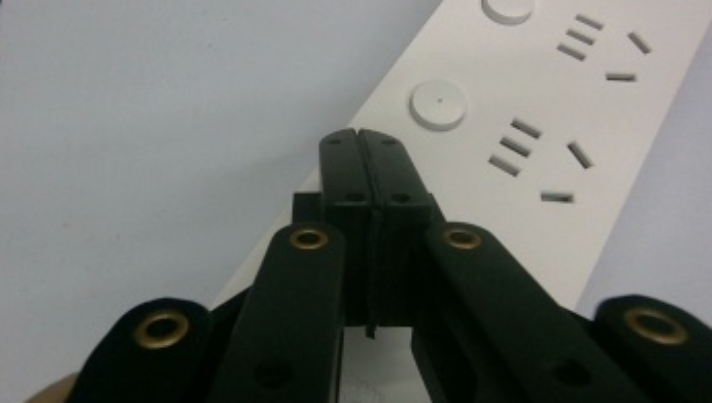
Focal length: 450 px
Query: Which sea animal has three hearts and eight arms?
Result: An octopus
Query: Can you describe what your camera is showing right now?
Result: My closed black gripper is above a white power strip with slotted sockets and round buttons, which lies diagonally on a plain pale surface.
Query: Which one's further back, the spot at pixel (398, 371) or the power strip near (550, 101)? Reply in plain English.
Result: The power strip near (550, 101) is the farther one.
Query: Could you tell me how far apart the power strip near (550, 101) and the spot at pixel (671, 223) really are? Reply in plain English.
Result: It comes to 62 millimeters.
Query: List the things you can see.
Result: A black gripper, a white power strip, a pale surface and a small tan shape at the bottom left edge.
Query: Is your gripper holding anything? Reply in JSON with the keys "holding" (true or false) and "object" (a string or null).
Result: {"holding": false, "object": null}
